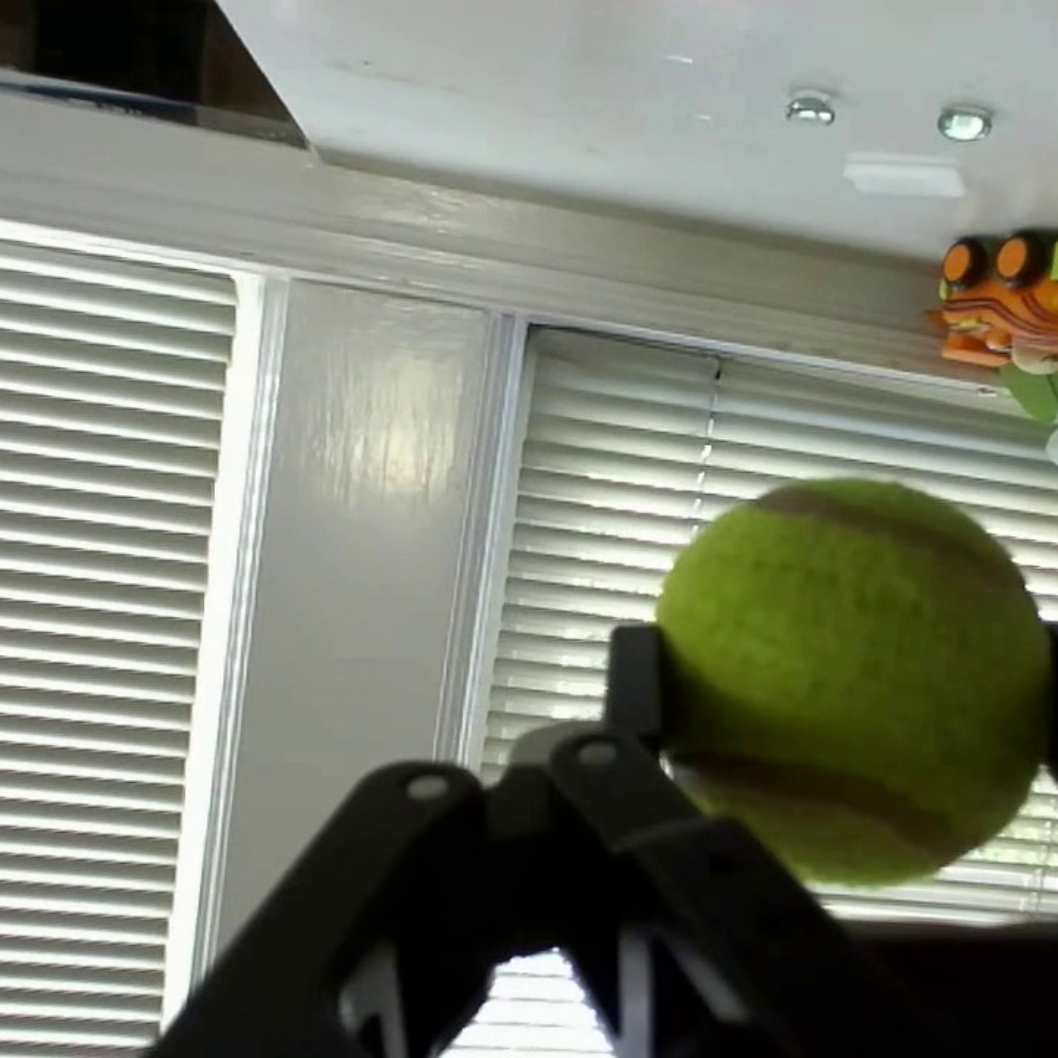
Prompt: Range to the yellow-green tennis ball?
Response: The range from the camera to the yellow-green tennis ball is 14.2 cm.

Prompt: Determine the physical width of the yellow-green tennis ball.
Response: From the image, the width of the yellow-green tennis ball is estimated at 5.3 cm.

